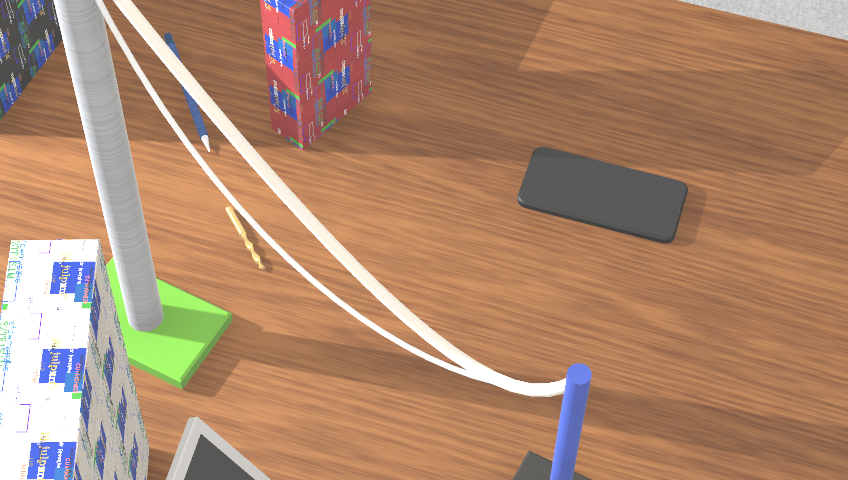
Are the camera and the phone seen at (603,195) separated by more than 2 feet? yes
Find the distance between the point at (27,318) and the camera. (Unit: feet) 3
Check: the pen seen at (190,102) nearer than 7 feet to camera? yes
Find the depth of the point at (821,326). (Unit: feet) 5
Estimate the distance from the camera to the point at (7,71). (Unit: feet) 5
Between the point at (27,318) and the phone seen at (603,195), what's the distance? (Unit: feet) 2
